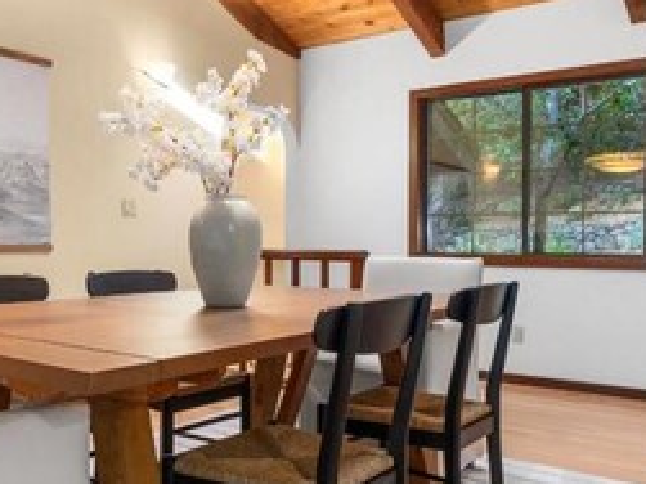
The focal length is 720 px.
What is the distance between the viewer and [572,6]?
473 cm

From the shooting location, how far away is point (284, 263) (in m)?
5.56

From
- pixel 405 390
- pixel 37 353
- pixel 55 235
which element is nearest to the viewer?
pixel 37 353

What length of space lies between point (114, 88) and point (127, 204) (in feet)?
2.23

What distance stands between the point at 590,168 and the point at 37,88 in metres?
3.32

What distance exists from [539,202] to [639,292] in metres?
0.81

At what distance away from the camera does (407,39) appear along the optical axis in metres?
5.33

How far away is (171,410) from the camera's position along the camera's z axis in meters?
2.33

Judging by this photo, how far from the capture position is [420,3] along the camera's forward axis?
16.0 feet

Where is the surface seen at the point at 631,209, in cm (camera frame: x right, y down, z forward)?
(179, -19, 461)

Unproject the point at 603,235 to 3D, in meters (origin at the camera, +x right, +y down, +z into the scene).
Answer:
(1.67, -0.03, 4.69)

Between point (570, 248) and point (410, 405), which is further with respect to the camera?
point (570, 248)

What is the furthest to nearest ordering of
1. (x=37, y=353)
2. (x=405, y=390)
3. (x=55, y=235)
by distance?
(x=55, y=235)
(x=405, y=390)
(x=37, y=353)

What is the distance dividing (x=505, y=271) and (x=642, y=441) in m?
1.54

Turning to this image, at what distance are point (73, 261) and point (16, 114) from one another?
0.84 meters

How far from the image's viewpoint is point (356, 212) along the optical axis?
5.55 m

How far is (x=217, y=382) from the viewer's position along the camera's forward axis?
2.49m

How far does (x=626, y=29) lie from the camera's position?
4.58 m

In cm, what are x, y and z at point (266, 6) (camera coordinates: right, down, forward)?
(-44, -170, 527)

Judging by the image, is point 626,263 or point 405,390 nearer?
point 405,390

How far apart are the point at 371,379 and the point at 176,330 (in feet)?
4.77

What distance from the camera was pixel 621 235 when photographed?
4636 millimetres

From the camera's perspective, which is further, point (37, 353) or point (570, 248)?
point (570, 248)
